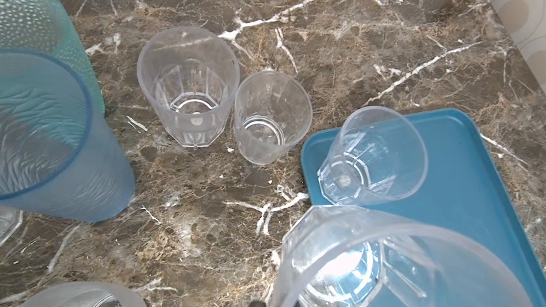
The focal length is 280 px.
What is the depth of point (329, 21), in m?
0.407
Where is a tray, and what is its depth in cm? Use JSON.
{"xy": [461, 198], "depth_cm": 35.5}
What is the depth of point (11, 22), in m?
0.214
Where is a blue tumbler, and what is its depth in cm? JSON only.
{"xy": [7, 139], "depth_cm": 19.2}
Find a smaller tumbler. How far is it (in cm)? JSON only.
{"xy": [274, 115], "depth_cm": 33.3}
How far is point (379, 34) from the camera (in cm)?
42.2
